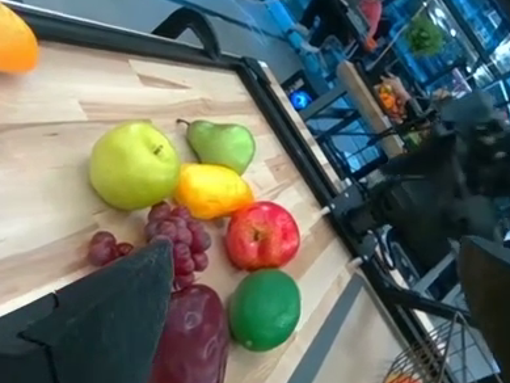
Question: A rangefinder aimed at the red fruit @ (262, 232) accidentally measured the dark maroon apple @ (192, 350) instead. Is the resulting reading for the red fruit @ (262, 232) too high or too low?
Answer: too low

Question: In this frame rotated by 180 degrees, is the red fruit @ (262, 232) to the right or left of the green apple @ (134, 160)?
Answer: left

Question: If an outpainting tool extended the scene outward past the red fruit @ (262, 232), away from the green apple @ (134, 160), which border would grow, left or right?
Answer: right

